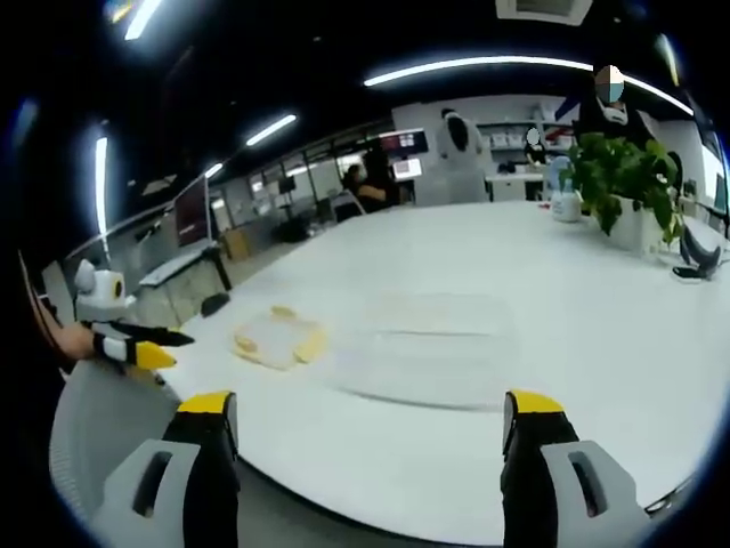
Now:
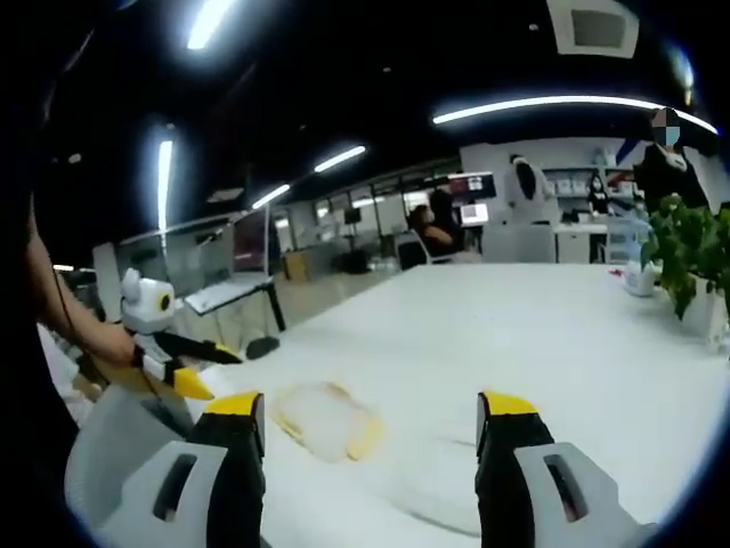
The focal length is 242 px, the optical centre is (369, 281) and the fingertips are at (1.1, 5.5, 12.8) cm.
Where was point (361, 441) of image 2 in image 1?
[310, 348]
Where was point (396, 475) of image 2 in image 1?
[343, 367]
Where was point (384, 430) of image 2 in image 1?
[330, 336]
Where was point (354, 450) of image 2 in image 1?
[304, 356]
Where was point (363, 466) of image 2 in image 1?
[313, 366]
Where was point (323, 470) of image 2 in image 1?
[278, 377]
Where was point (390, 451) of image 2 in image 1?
[336, 350]
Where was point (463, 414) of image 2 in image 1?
[405, 314]
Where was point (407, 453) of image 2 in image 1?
[352, 349]
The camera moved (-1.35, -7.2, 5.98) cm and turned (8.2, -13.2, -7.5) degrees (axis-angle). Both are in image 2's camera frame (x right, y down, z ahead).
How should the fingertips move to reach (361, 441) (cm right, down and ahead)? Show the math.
Match in image 1: (310, 348)
Lens distortion: too large to triangulate
Depth by eye ≈ 26.1 cm
Right of the camera ≈ -1.1 cm
Down from the camera ≈ 20.4 cm
Offset = (right, down, depth) - fingertips = (-1.1, 20.4, 26.1) - (1.1, 5.5, 12.8) = (-2.2, 14.9, 13.3) cm
Would the fingertips close on that exact spot? no
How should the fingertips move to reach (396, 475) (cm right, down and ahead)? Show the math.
Match in image 1: (343, 367)
Lens distortion: too large to triangulate
Depth by eye ≈ 20.1 cm
Right of the camera ≈ 2.9 cm
Down from the camera ≈ 21.2 cm
Offset = (right, down, depth) - fingertips = (2.9, 21.2, 20.1) - (1.1, 5.5, 12.8) = (1.8, 15.7, 7.3) cm
Would the fingertips close on that exact spot? no
